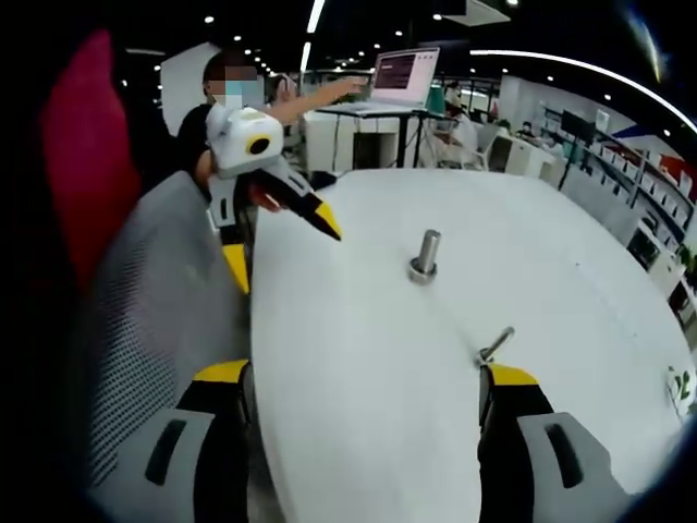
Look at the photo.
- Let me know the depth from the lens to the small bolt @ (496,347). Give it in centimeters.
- I'd say 17.1cm.
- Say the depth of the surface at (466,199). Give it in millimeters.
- Approximately 474mm.
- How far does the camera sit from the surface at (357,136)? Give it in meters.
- Approximately 1.811m.
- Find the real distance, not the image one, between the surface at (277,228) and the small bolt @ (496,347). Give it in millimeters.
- About 349mm apart.
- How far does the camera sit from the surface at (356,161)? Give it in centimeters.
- The depth is 201.7cm.
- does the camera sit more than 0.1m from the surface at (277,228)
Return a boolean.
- true
